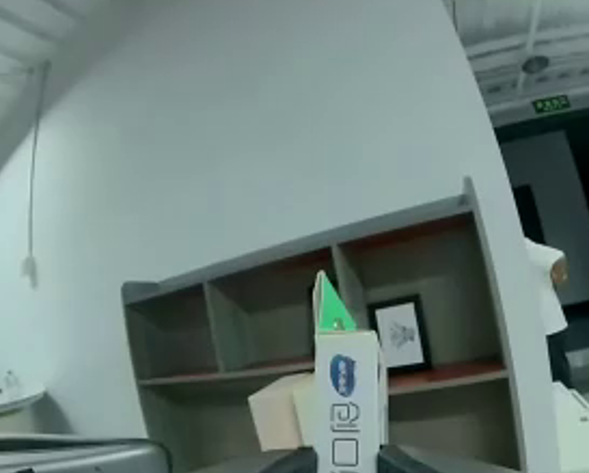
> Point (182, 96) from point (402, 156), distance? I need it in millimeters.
Close to 736 millimeters.
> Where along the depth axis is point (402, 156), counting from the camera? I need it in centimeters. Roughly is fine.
67 centimeters or so.
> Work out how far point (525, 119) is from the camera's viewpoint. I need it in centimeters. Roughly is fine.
260 centimeters from the camera.
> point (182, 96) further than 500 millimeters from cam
Yes
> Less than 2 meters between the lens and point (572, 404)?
Yes
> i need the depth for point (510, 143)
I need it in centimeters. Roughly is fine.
302 centimeters from the camera.
